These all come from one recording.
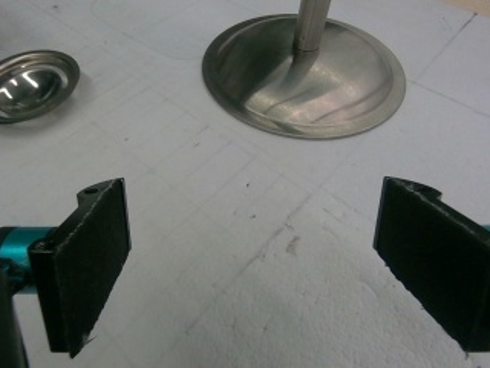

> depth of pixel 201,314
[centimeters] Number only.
14.2
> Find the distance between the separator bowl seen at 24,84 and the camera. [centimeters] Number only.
21.6
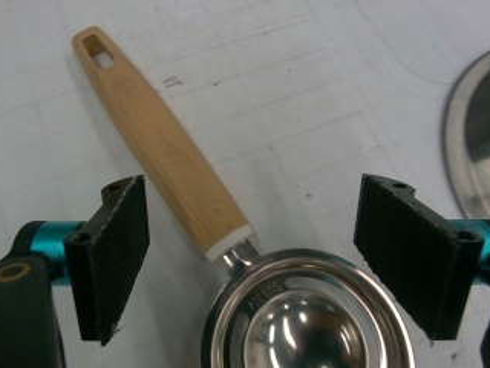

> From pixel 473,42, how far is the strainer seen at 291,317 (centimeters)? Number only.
17.8
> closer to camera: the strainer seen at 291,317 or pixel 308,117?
strainer seen at 291,317
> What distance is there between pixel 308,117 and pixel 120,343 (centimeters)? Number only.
12.5
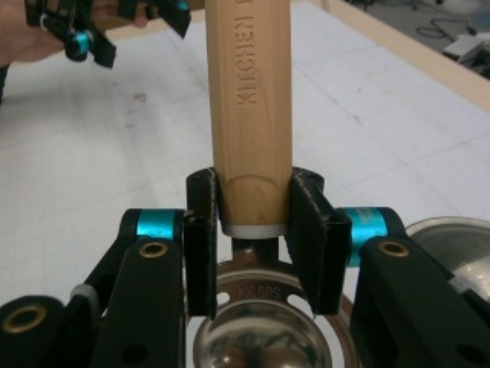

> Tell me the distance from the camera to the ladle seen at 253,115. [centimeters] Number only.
9.6
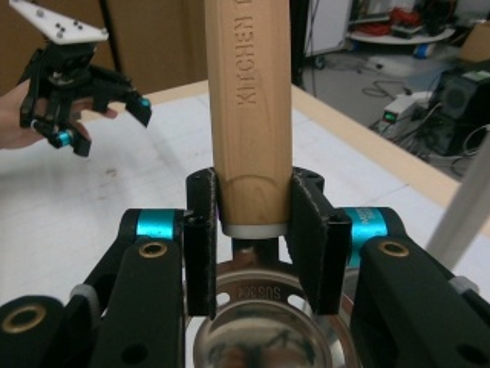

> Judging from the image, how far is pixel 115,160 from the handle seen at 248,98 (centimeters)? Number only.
44.3
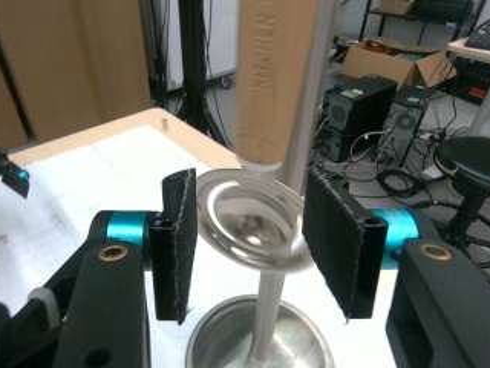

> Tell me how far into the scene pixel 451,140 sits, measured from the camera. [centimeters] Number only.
112.2
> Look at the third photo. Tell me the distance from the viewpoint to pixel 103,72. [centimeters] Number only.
44.5
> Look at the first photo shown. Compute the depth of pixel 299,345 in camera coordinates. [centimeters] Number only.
13.7
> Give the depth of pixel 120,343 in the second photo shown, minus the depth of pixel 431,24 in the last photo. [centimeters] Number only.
-285.5
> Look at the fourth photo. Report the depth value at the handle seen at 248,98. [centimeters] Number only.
9.4
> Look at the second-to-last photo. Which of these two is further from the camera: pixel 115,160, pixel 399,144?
pixel 399,144
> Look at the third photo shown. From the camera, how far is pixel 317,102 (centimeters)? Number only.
38.8
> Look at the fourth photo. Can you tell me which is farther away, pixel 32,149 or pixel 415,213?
pixel 32,149
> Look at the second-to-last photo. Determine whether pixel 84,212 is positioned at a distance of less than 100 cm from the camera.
Yes
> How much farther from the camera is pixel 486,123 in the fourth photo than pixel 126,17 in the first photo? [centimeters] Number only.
128.2
